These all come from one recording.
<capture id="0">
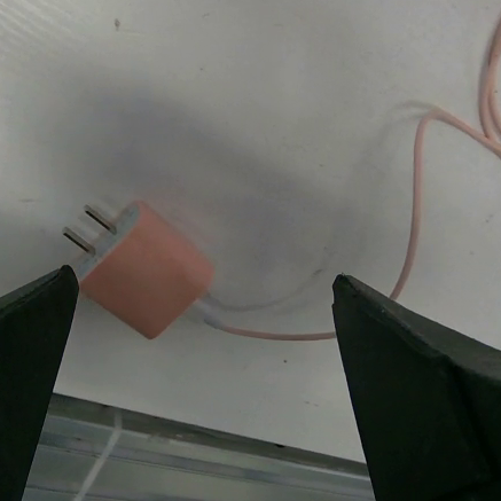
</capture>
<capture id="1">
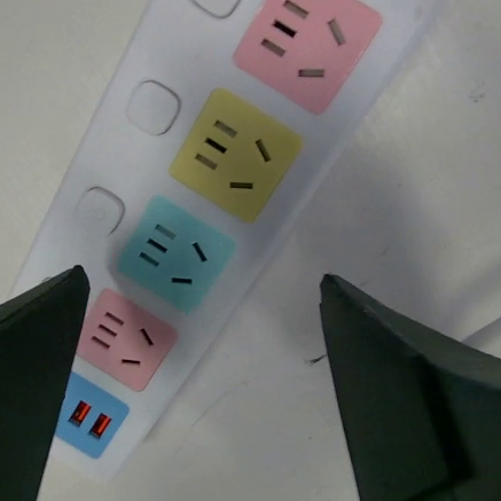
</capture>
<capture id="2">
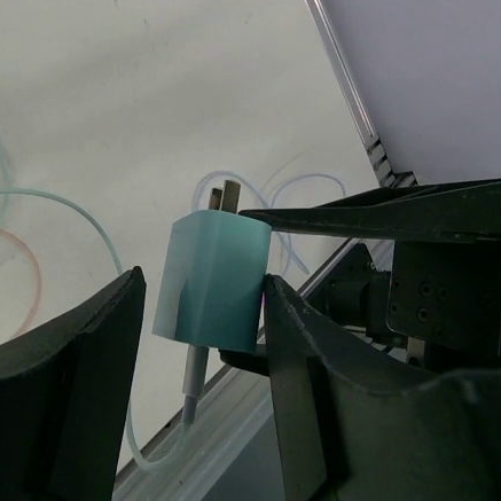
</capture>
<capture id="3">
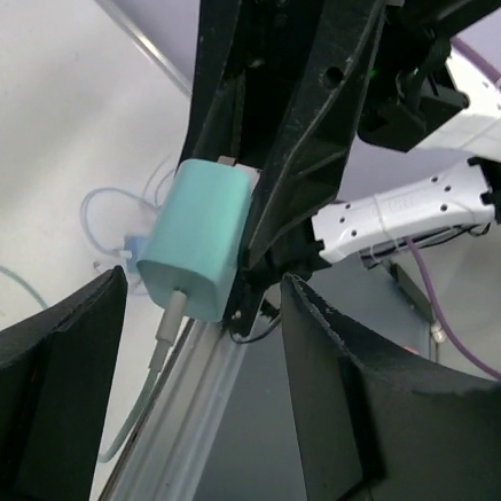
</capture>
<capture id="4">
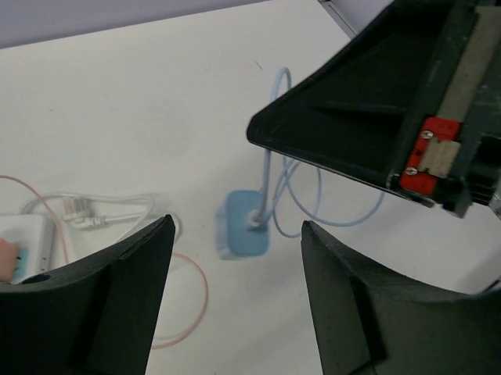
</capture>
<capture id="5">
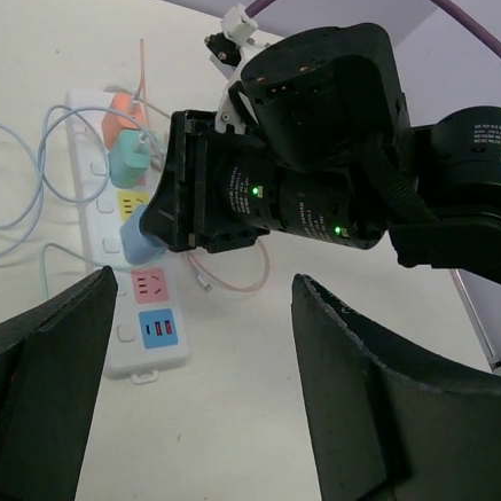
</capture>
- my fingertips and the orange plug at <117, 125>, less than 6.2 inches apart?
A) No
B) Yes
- A) No
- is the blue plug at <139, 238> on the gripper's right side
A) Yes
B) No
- B) No
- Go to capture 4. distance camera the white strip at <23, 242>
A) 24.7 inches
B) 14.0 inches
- B) 14.0 inches
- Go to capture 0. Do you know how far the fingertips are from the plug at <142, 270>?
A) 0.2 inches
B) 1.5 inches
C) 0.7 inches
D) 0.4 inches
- B) 1.5 inches
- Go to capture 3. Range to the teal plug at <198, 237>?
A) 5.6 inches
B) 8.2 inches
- A) 5.6 inches
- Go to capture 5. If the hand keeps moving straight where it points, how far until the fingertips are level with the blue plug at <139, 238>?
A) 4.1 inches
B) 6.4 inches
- B) 6.4 inches
